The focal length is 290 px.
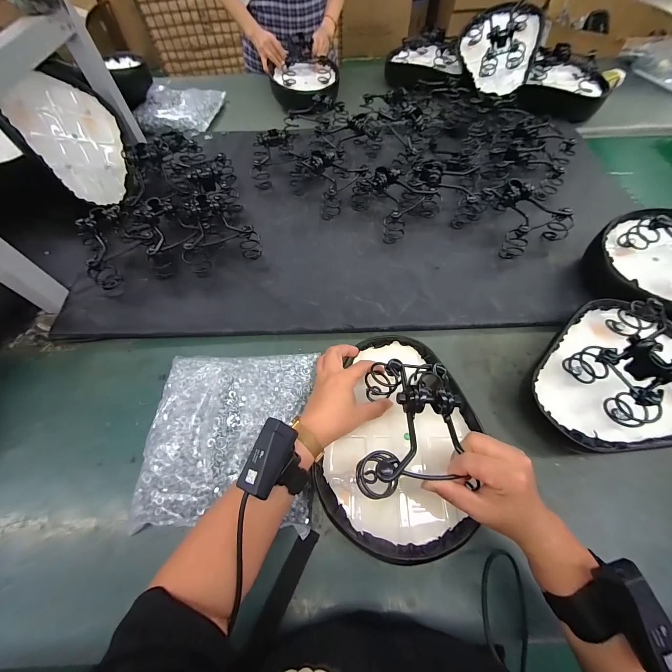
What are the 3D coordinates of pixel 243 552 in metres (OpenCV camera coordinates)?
(-0.086, 0.201, 0.274)

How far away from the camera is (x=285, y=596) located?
1.187 ft

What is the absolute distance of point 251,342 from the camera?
527 mm

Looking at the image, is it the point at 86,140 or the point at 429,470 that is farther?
the point at 86,140

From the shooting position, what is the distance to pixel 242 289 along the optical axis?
22.91 inches

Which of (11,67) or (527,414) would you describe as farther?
(11,67)

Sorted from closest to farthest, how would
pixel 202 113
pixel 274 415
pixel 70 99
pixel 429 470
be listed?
pixel 429 470, pixel 274 415, pixel 70 99, pixel 202 113

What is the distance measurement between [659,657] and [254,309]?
0.597 m

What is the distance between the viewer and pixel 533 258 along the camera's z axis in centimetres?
61.0

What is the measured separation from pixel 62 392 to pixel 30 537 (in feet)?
0.680

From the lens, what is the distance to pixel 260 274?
59.5 cm

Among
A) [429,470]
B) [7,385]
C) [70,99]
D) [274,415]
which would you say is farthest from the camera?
[70,99]

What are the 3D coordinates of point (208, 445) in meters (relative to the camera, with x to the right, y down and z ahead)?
(-0.186, 0.159, 0.429)

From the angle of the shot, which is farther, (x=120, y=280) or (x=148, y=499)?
(x=120, y=280)

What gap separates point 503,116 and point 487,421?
2.720 feet

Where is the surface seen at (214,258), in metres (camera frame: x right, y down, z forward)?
(-0.255, -0.163, 0.620)

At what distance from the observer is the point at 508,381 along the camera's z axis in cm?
48.5

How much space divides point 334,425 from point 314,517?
0.158 meters

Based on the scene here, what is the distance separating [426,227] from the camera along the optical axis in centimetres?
65.8

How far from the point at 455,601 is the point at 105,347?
66.9cm

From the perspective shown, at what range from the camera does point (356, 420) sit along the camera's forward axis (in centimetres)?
36.4

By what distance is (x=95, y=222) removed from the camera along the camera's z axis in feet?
1.843

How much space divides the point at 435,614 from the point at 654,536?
324 mm
